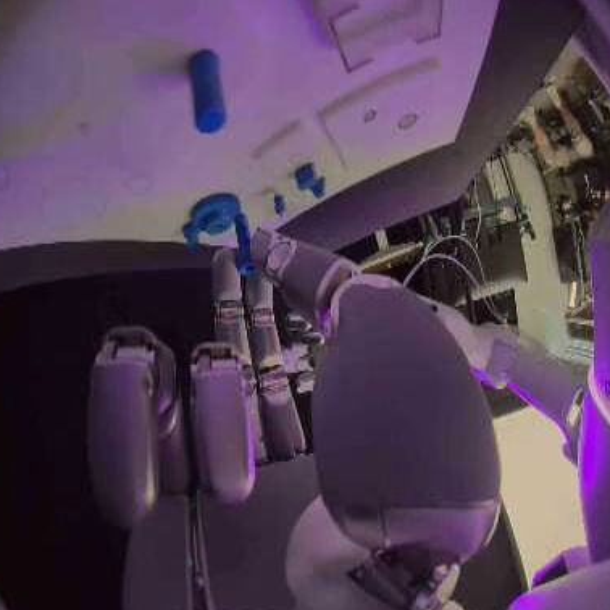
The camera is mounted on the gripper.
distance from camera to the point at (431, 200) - 0.51 m
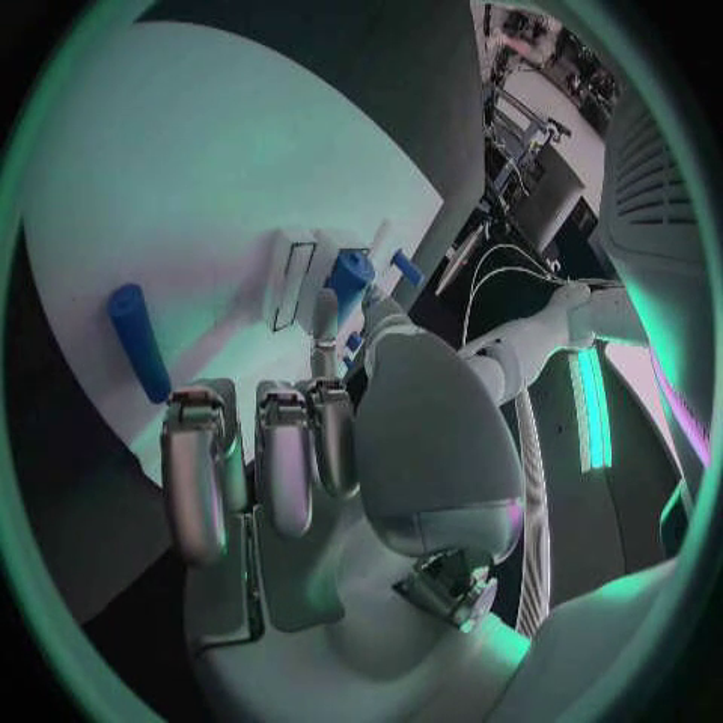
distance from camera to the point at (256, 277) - 0.10 m
